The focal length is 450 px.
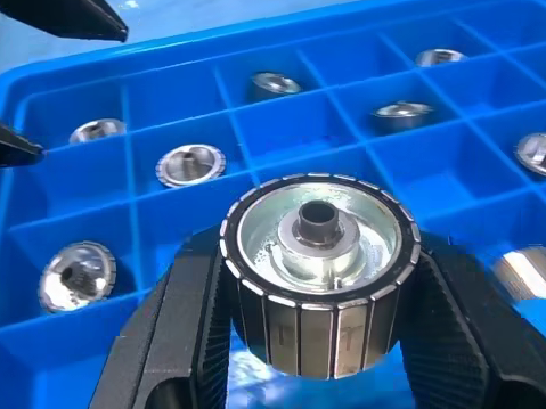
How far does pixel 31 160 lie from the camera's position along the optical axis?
0.123m

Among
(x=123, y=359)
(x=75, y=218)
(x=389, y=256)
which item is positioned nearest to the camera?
(x=123, y=359)

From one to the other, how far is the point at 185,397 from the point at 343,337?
2.8cm

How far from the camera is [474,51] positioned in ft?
0.867

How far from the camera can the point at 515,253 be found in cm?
17.4

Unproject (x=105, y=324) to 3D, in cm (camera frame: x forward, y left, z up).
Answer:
(16.0, 6.0, -4.3)

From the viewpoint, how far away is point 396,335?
8.4cm

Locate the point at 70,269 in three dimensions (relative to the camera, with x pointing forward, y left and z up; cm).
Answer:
(17.7, 8.1, -2.6)

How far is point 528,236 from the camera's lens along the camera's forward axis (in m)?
0.191

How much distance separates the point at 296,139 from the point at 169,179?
0.074 metres

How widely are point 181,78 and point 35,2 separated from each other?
0.100 metres

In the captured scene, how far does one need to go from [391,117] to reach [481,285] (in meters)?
0.172

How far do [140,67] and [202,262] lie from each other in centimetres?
19.3

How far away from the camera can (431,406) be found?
75 mm

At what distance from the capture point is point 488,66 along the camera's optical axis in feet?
0.801

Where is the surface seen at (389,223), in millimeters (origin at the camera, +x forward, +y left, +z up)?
(86, -22, -4)

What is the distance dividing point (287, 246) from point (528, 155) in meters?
0.181

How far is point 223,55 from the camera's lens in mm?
250

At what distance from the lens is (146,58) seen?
0.785 ft

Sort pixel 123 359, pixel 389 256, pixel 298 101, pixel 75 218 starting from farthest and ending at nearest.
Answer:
pixel 298 101 → pixel 75 218 → pixel 389 256 → pixel 123 359

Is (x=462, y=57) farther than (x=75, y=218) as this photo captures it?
Yes

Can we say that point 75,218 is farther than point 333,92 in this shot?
No

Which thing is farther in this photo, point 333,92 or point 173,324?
point 333,92
